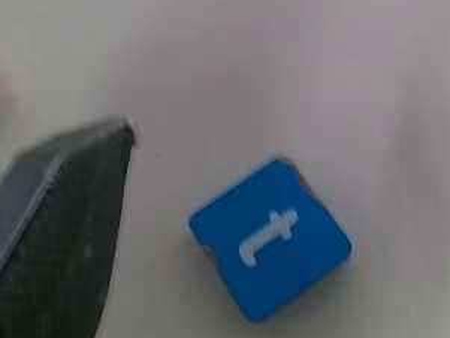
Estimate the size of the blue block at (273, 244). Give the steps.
Actual size: about 2.9 cm
Endpoints: (233, 186), (304, 288)
Size in pixels = sqrt((304 - 233)^2 + (288 - 186)^2) = 124 px
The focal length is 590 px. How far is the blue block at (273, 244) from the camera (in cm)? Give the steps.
Depth = focal length * actual size / size in pixels = 590 * 2.9 / 124 = 13.8 cm
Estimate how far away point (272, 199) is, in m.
0.143
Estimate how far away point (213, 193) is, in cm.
15.5
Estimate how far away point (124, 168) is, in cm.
9.6
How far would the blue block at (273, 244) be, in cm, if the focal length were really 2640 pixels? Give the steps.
Depth = focal length * actual size / size in pixels = 2640 * 2.9 / 124 = 61.7 cm
